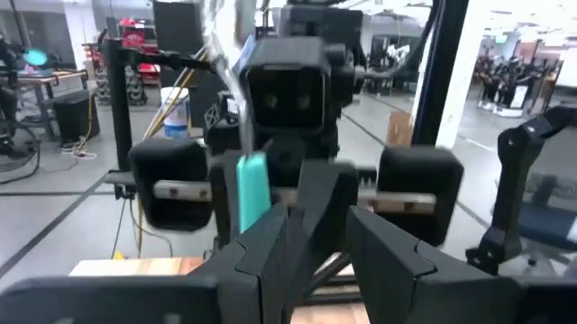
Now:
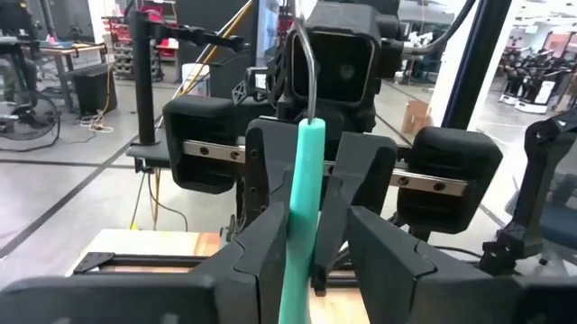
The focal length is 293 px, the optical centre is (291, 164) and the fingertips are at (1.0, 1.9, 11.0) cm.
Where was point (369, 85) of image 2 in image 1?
[326, 112]
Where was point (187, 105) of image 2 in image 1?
[151, 150]
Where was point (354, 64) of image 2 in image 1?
[309, 93]
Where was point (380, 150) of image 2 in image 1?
[341, 176]
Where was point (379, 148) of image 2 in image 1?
[339, 174]
